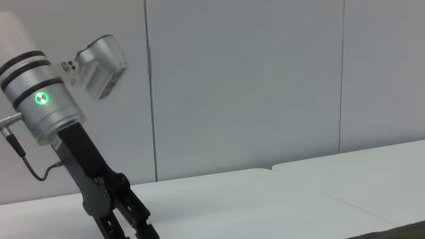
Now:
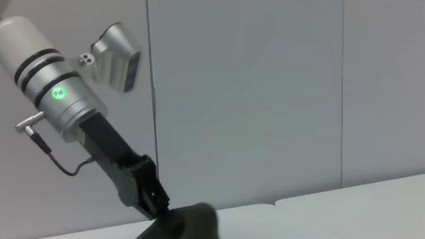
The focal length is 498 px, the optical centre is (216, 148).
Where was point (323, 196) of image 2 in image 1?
[320, 161]
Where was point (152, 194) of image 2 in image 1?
moved
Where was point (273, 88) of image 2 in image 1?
[272, 50]
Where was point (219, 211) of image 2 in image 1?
[215, 175]
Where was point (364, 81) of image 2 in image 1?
[366, 44]
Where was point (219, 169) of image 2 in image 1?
[216, 132]
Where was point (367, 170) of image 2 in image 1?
[366, 135]
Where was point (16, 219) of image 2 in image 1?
[10, 180]
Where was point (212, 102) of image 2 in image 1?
[209, 64]
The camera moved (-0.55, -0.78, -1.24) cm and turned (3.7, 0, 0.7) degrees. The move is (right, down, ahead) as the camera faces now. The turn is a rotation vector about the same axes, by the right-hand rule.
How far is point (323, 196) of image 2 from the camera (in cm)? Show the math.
In image 1: (320, 161)
Lens distortion: small
Without the rotation = (320, 161) rotated by (-3.7, 0, -0.7) degrees = (321, 192)
Parallax in y = 192 − 196 = -4 px, too small to triangulate
Depth ≈ 96.9 cm
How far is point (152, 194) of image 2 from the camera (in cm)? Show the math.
In image 1: it moved, so can't triangulate
Depth ≈ 55.9 cm
